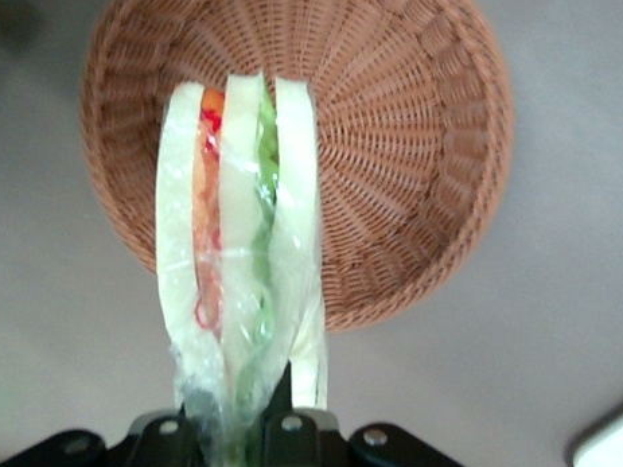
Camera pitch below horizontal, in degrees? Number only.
66
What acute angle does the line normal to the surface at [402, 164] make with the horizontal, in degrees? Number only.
86
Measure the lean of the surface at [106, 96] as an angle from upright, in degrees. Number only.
33
